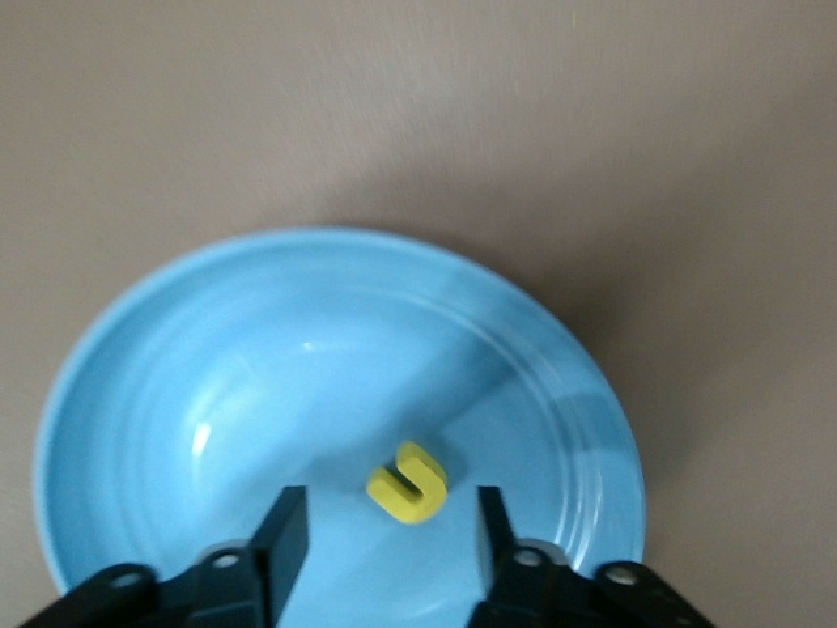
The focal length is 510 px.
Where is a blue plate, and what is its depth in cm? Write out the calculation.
Location: (237, 380)
Edge pixels: (39, 429), (629, 429)
Span in pixels = 629 - 39 = 590 px
Actual span ≈ 18.2 cm
Distance from the camera = focal length × actual span / span in pixels = 510 × 18.2 / 590 = 15.7 cm
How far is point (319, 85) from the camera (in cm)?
15.4
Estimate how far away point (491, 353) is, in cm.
16.1
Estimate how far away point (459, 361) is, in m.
0.165
